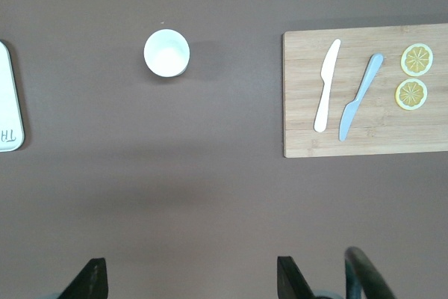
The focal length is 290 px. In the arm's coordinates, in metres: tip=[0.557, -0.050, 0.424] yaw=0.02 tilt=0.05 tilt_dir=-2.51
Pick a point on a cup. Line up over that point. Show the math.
Cup: at (166, 48)
Spot straight below the gripper: (211, 155)
Error right in the image ~ -0.078 m
Error up in the image ~ 0.203 m
Image right, in the arm's axes = (cos(yaw), sin(yaw)) = (cos(0.02), sin(0.02)) = (1.000, 0.020)
Image up, in the arm's axes = (-sin(yaw), cos(yaw)) = (-0.020, 1.000)
Move = error right * image right + error up * image up = -0.078 * (1.000, 0.020) + 0.203 * (-0.020, 1.000) = (-0.082, 0.201) m
New position = tip + move = (0.557, -0.050) + (-0.082, 0.201) = (0.475, 0.151) m
Distance to move = sqrt((-0.082)**2 + 0.201**2) = 0.217 m
Lined up to begin with (within 0.02 m)? 0.217 >= 0.02, so no
